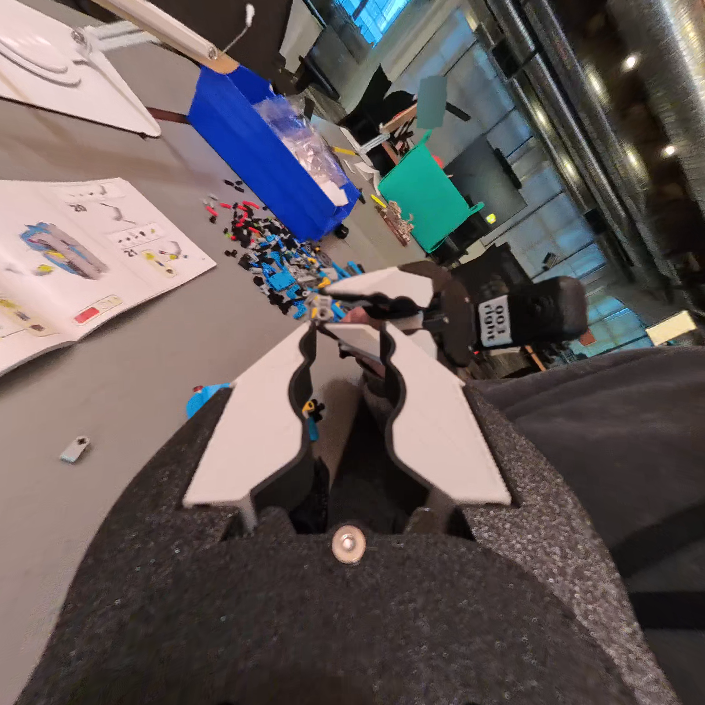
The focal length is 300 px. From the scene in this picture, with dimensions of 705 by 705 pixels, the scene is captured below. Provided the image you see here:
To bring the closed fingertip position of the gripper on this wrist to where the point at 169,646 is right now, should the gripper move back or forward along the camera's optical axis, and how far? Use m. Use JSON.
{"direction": "back", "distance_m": 0.112}

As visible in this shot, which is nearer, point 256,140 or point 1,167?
point 1,167

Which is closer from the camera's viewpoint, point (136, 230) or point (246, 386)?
point (246, 386)

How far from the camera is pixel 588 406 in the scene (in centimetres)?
25.6

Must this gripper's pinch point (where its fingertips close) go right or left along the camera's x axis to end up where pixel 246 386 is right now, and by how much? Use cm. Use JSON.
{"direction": "left", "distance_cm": 3.3}

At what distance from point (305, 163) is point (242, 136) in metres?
0.113

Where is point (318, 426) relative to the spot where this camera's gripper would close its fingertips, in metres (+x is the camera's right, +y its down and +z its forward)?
(-0.041, 0.105, 0.210)

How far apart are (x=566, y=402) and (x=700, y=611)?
15.4 cm

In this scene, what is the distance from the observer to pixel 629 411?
23.3cm

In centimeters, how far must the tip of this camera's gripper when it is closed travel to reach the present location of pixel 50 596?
21.8

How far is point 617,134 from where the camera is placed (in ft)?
12.222

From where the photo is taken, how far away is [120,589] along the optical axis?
4.9cm

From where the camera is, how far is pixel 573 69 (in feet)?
11.867

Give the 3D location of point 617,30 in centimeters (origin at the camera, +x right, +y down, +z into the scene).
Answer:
(288.3, -351.2, 322.4)

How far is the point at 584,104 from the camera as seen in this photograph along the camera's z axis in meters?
3.822

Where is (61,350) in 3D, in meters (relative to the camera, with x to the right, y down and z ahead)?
(-0.212, -0.001, 0.216)

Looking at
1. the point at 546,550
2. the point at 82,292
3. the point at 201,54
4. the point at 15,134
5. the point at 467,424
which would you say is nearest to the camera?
the point at 546,550

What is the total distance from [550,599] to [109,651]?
0.063 m

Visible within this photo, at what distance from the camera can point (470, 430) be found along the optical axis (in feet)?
0.257

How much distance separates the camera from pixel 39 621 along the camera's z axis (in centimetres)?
15.3

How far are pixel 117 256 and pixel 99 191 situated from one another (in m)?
0.087

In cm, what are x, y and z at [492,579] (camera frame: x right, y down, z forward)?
(2.2, 3.6, 4.7)

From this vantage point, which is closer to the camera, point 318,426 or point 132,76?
point 318,426

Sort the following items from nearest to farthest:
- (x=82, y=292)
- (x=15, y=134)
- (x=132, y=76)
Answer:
1. (x=82, y=292)
2. (x=15, y=134)
3. (x=132, y=76)

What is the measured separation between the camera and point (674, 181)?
146.16 inches

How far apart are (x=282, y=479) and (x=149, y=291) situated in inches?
11.41

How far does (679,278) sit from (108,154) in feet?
21.390
